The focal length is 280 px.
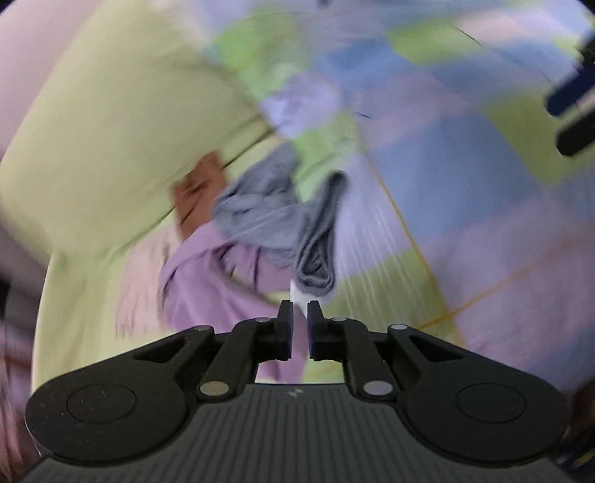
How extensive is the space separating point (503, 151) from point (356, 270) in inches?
8.22

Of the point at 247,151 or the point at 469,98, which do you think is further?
the point at 247,151

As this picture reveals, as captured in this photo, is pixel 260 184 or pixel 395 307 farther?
pixel 260 184

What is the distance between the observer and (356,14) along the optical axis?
333mm

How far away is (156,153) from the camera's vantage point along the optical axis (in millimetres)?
482

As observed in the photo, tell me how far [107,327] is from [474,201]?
74.3 cm

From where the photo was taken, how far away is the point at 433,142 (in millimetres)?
271

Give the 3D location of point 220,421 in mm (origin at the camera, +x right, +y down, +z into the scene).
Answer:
(-17, 39, 50)

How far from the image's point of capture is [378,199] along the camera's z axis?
0.876ft

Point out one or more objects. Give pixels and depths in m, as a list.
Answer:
- light green sofa [112,130]: 0.411 m
- grey garment [260,216]: 0.381 m
- checked blanket [465,186]: 0.231 m

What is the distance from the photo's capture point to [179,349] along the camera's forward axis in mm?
81

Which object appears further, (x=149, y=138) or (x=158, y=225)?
(x=158, y=225)

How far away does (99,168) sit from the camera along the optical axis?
457mm

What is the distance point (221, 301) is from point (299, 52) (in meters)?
0.395

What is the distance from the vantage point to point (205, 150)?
0.512 metres

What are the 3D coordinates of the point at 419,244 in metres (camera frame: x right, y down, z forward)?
(0.106, 0.000, 0.225)

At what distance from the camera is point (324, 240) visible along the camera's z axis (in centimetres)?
27.5

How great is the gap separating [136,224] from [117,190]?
0.354 ft
